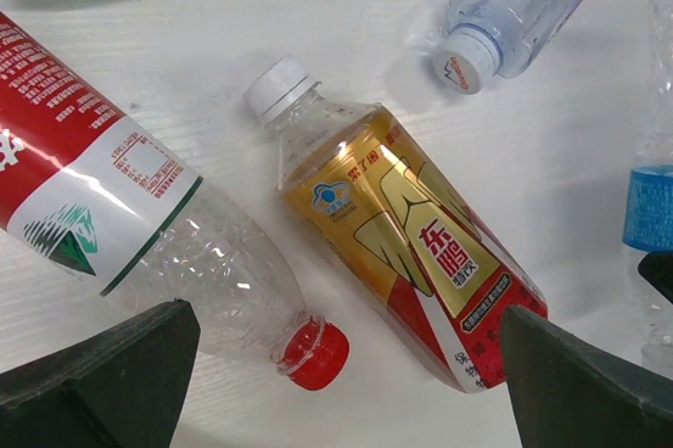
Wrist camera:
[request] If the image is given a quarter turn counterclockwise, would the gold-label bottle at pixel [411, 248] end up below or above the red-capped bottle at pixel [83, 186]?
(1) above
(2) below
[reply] 1
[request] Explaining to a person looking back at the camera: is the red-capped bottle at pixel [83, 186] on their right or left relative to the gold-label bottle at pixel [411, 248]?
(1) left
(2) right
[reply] 2
